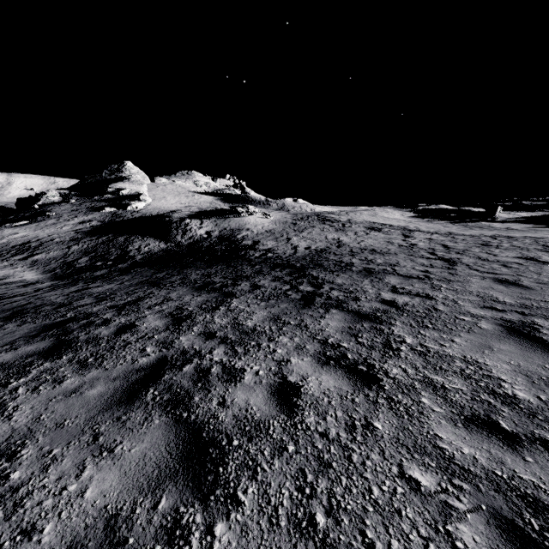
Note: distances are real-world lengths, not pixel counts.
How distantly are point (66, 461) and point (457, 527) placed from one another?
10.2ft

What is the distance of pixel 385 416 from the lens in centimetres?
280

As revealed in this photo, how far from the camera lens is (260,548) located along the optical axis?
171cm

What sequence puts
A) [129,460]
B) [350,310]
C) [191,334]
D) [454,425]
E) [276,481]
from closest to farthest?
1. [276,481]
2. [129,460]
3. [454,425]
4. [191,334]
5. [350,310]

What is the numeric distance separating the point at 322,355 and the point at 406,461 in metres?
1.89

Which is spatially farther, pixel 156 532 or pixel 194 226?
pixel 194 226

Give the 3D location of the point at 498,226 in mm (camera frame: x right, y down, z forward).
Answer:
(29878, -6341, 36562)

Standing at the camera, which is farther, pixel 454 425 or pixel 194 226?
pixel 194 226

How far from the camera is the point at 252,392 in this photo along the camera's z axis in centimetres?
329

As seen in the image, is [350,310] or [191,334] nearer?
[191,334]

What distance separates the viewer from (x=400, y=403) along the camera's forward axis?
2.98 meters

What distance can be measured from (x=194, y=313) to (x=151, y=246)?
829 inches

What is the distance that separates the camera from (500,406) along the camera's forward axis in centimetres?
289

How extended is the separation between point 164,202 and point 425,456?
61.0m

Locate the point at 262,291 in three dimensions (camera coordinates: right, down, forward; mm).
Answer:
(-348, 503, 8250)

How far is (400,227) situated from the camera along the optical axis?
29359 millimetres

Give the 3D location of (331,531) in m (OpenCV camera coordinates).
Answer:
(0.37, 1.68, 1.79)

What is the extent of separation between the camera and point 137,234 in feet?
96.1

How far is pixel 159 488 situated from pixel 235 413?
0.95 metres

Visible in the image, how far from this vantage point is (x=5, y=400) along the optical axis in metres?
3.43

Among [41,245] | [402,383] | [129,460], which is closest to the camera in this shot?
[129,460]

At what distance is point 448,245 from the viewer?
16.0 m

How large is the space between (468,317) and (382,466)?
4273 mm
